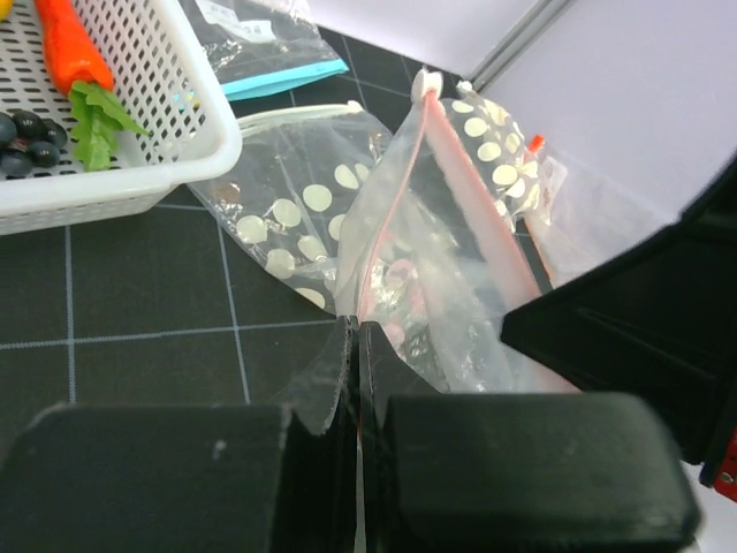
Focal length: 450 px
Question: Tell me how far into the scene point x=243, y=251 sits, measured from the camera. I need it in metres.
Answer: ~0.383 m

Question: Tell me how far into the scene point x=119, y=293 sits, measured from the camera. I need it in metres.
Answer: ~0.314 m

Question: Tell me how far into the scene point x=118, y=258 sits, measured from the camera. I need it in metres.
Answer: ~0.324 m

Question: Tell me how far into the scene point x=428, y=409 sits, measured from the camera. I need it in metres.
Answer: ~0.036 m

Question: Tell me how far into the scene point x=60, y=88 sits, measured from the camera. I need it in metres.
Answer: ~0.322 m

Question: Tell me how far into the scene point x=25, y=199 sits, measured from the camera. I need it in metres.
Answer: ~0.213 m

